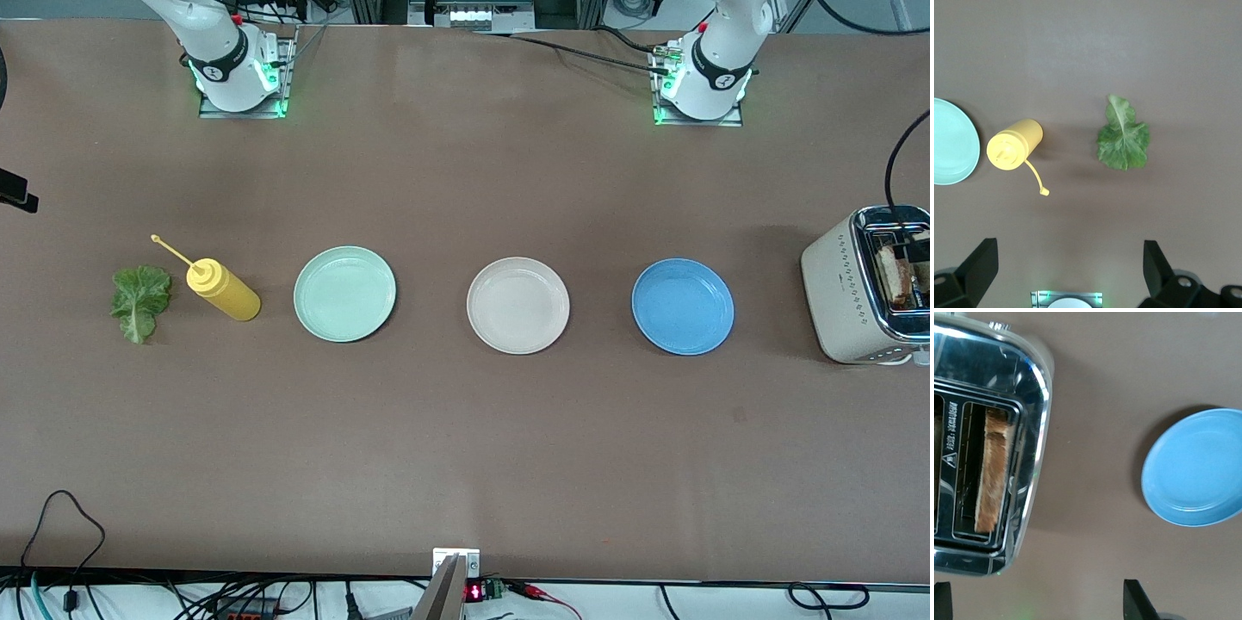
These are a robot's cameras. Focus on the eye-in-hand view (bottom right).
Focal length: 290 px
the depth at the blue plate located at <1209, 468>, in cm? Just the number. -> 47.5
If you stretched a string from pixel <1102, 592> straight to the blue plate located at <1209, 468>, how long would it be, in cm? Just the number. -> 31.5
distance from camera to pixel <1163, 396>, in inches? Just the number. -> 16.7
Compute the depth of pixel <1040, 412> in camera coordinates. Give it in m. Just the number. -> 0.232
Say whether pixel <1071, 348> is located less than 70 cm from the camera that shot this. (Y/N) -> Y
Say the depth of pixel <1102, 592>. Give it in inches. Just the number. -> 22.8
